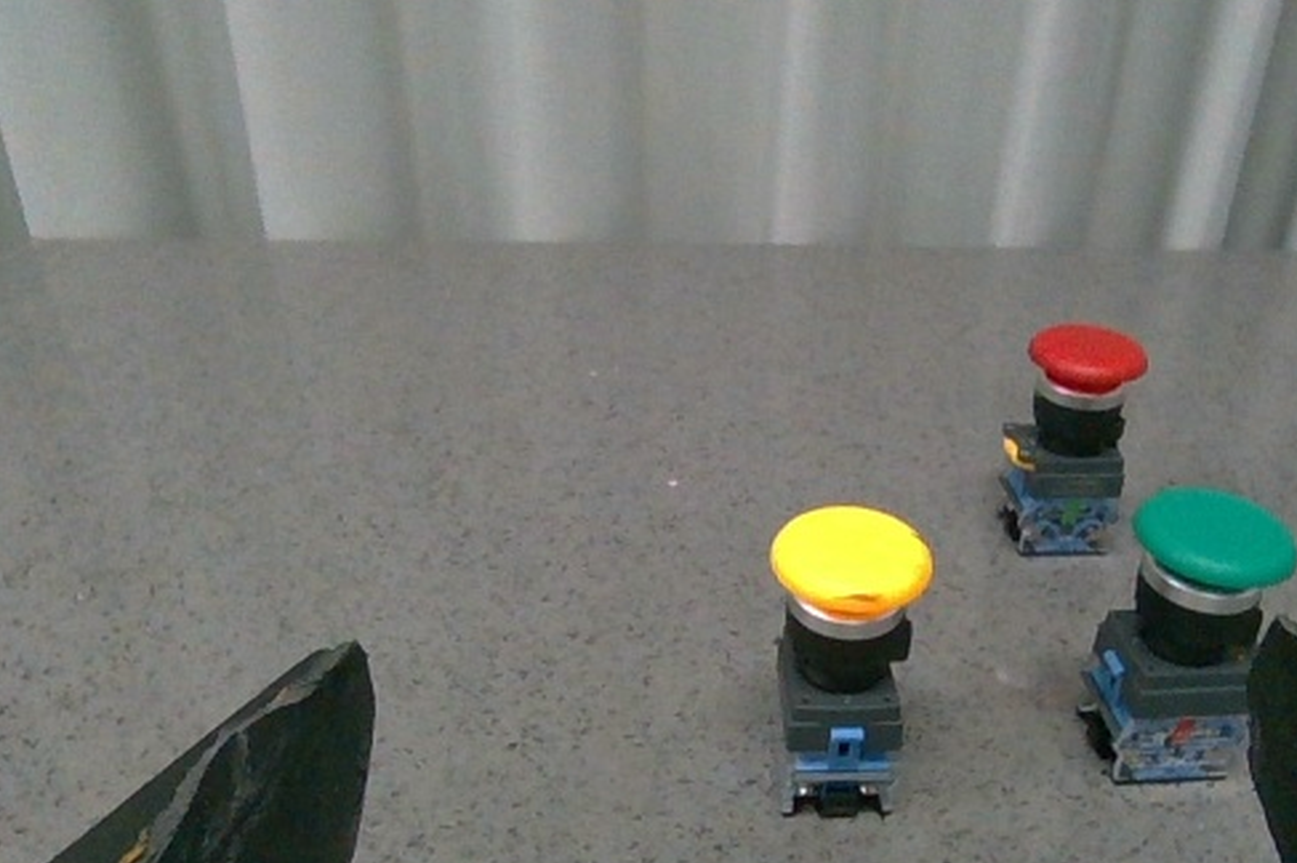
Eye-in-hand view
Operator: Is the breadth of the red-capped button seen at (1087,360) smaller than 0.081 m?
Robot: yes
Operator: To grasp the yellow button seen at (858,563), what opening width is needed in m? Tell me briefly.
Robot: Just about 0.037 m.
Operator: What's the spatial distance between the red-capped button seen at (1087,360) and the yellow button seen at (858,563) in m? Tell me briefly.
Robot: Approximately 0.146 m.
